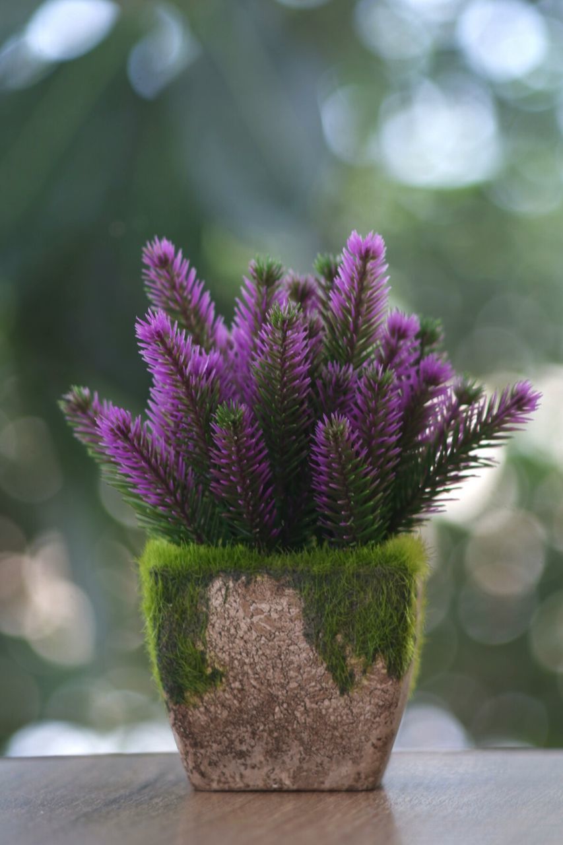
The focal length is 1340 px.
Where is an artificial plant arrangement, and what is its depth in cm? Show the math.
Location: (290, 506)
Edges: (277, 785), (319, 257)
Size in the image = sqrt((319 - 277)**2 + (785 - 257)**2) = 530 px
Actual size ~ 15.7 cm
Distance from the camera = focal length * actual size / size in the image = 1340 * 15.7 / 530 = 39.7 cm
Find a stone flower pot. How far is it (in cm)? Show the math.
Location: (285, 661)
Edges: (150, 653), (414, 663)
Size in the image = sqrt((414 - 150)**2 + (663 - 653)**2) = 264 px
Actual size ~ 7.7 cm
Distance from the camera = focal length * actual size / size in the image = 1340 * 7.7 / 264 = 39.1 cm
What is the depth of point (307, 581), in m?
0.394
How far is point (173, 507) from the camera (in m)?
0.403
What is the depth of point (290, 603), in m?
0.393
